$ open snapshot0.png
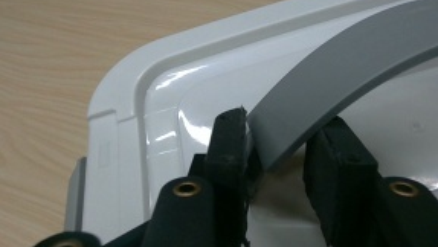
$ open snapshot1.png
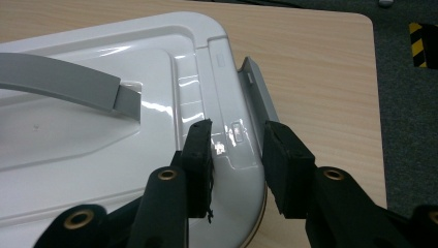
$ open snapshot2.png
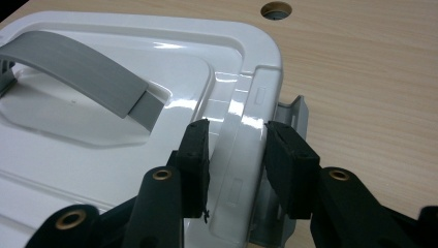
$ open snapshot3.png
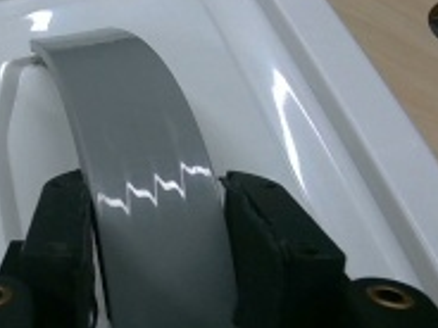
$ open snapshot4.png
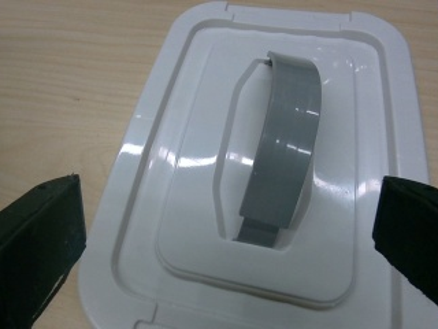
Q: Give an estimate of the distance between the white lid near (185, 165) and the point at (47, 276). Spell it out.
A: One hundred twelve millimetres
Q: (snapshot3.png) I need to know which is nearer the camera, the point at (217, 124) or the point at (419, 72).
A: The point at (217, 124)
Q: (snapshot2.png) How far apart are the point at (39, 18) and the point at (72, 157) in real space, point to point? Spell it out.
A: One hundred sixty-three millimetres
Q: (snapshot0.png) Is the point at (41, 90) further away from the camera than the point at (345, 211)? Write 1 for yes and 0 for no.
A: 1
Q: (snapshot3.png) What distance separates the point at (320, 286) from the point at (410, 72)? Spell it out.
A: Two hundred eighty-five millimetres
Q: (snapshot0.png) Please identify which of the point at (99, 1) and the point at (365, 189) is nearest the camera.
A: The point at (365, 189)
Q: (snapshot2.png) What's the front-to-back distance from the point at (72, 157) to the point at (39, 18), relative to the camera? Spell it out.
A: Fifty-seven millimetres
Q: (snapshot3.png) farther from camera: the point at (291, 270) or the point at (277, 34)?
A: The point at (277, 34)
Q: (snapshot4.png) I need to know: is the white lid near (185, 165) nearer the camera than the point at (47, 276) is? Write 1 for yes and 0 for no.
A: 0
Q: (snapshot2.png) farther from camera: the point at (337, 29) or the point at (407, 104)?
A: The point at (337, 29)
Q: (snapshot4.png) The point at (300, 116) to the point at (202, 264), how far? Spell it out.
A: Eighty-four millimetres
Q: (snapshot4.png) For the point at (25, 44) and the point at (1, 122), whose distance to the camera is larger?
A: The point at (25, 44)
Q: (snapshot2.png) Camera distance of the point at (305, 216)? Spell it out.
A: Seventy-eight millimetres
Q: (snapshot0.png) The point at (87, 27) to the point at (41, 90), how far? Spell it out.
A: Ninety-five millimetres
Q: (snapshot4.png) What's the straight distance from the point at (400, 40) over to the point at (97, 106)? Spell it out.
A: Two hundred eighteen millimetres
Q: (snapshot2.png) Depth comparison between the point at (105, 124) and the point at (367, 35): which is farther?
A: The point at (367, 35)
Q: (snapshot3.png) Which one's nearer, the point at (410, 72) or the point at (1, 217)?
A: The point at (1, 217)
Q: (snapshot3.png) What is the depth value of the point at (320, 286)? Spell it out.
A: Eighty-two millimetres
